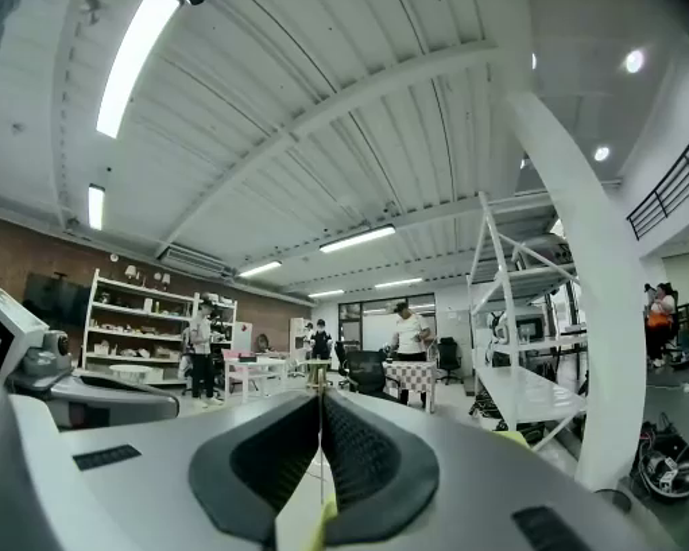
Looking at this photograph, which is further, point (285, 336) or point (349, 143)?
point (285, 336)

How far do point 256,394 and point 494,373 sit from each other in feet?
12.776

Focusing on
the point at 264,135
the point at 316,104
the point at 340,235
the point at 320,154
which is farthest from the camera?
the point at 340,235

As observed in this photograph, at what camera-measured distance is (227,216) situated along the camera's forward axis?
268.7cm

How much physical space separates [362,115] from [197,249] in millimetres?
3879

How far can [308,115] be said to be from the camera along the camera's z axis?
54.17 inches

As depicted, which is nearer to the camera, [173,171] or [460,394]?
[173,171]

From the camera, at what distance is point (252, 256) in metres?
4.070

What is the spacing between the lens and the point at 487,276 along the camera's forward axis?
93.54 inches

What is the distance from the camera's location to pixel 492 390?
142.3 centimetres

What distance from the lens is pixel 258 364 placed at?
233.4cm

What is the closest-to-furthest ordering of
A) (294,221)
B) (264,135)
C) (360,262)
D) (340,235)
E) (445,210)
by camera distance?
(264,135), (445,210), (294,221), (340,235), (360,262)

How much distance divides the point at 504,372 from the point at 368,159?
281.8 centimetres

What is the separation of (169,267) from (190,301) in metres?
0.979

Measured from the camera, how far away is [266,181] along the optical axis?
2178 millimetres

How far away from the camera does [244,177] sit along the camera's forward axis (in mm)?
1791

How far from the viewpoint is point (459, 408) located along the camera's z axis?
247.9cm

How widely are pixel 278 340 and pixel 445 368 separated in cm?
444.9

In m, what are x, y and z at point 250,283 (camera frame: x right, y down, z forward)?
(-2.432, 0.192, 4.909)

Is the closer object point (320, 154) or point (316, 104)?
point (316, 104)

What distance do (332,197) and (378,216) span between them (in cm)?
78.7

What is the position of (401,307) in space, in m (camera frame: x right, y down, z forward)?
(0.891, 0.500, 3.137)

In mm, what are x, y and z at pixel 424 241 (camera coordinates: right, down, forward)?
(1490, -636, 3730)
